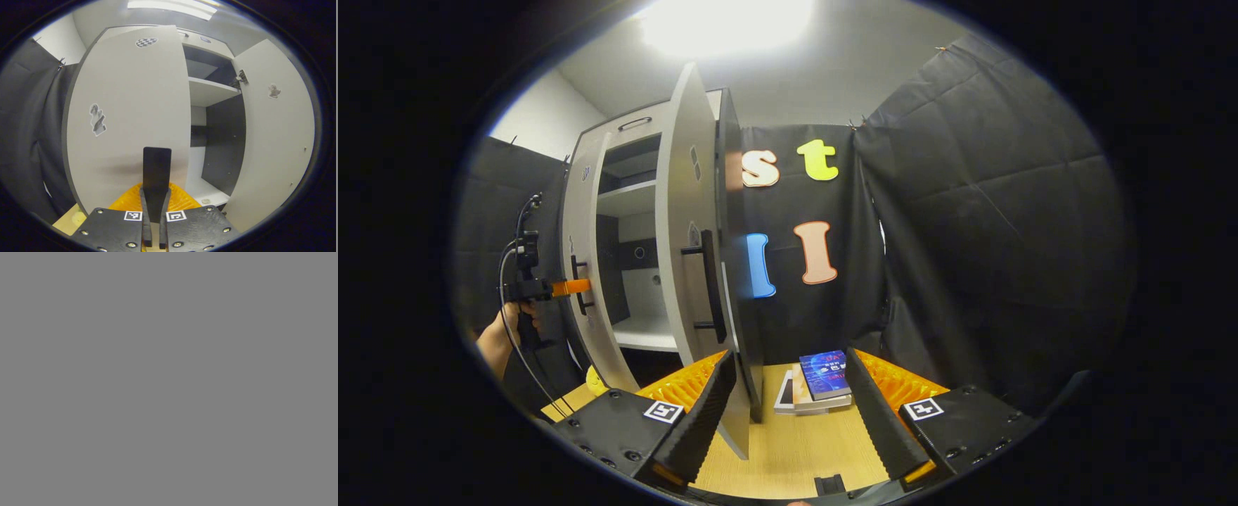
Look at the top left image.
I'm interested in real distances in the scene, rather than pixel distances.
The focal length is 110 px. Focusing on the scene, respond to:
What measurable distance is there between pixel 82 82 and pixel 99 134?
0.162m

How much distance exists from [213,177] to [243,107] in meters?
0.391

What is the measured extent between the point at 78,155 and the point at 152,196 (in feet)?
0.658

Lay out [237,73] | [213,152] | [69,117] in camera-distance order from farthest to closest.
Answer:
[213,152], [237,73], [69,117]

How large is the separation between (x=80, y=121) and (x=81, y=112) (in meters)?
0.024

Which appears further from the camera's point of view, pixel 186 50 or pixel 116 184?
pixel 186 50

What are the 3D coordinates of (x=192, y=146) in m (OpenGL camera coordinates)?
(0.132, -0.121, -0.573)

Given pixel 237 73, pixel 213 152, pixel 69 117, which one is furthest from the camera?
pixel 213 152

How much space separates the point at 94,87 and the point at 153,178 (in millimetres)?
244

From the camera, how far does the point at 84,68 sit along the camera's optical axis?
19.9cm

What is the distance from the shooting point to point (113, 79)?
0.213 metres

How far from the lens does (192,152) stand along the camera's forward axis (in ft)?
1.883

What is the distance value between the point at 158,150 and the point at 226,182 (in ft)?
1.428

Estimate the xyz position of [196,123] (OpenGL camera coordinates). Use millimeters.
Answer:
(154, 14, -580)

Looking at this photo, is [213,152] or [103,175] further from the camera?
[213,152]

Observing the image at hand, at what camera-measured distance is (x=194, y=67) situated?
45.5 cm

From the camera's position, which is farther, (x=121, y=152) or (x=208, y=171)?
(x=208, y=171)

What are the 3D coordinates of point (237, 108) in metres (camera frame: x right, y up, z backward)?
(0.266, 0.075, -0.360)

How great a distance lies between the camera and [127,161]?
0.670 feet

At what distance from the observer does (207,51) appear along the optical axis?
0.315 m

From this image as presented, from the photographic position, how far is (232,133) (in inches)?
15.56

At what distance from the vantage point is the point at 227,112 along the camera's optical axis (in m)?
0.425

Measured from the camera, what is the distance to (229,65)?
35.3cm
